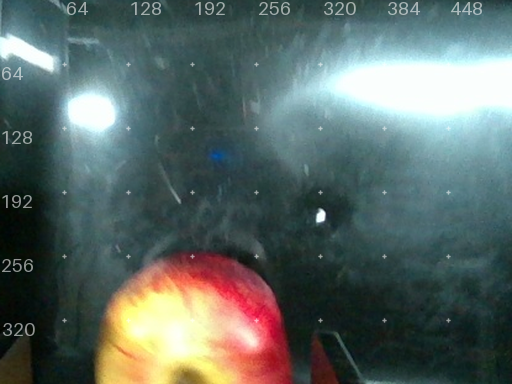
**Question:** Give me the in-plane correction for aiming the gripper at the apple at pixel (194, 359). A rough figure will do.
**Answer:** Centering the claw on the apple at pixel (194, 359) means moving it 1 cm to the right and 1 cm up.

